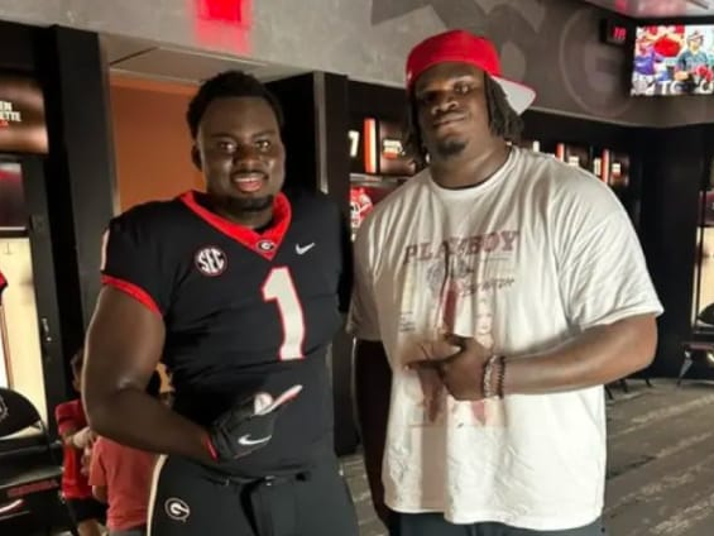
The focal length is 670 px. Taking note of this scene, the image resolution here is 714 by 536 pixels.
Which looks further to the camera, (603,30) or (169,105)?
(603,30)

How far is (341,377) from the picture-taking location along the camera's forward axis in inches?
160

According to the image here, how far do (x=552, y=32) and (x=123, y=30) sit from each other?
355 centimetres

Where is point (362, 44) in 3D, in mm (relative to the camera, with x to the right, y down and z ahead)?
(30, -1333, 4023)

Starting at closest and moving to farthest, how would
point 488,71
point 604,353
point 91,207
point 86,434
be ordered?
point 604,353
point 488,71
point 86,434
point 91,207

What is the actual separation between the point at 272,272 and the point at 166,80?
2957 mm

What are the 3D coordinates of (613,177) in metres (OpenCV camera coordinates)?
(2.38, -0.84, 6.21)

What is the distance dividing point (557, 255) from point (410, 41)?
3.35 metres

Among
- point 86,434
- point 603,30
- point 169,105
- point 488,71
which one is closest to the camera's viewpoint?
point 488,71

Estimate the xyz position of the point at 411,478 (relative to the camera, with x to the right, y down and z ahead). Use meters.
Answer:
(0.11, 0.43, 1.36)

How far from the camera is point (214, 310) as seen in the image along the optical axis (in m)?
1.24

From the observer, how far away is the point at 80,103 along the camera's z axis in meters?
2.99

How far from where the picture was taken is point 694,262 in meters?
6.16

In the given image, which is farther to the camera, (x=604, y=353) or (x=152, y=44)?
(x=152, y=44)

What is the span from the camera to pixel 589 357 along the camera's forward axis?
1157 mm

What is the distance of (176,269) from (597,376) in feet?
2.53

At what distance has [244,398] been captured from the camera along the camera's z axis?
45.9 inches

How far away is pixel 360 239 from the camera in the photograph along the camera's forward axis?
4.85 ft

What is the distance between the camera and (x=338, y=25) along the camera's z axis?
3.87m

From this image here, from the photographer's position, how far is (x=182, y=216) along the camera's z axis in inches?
50.1

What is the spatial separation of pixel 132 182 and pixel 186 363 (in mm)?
3649

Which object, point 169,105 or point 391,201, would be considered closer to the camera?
point 391,201

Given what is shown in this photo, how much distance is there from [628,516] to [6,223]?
324 centimetres
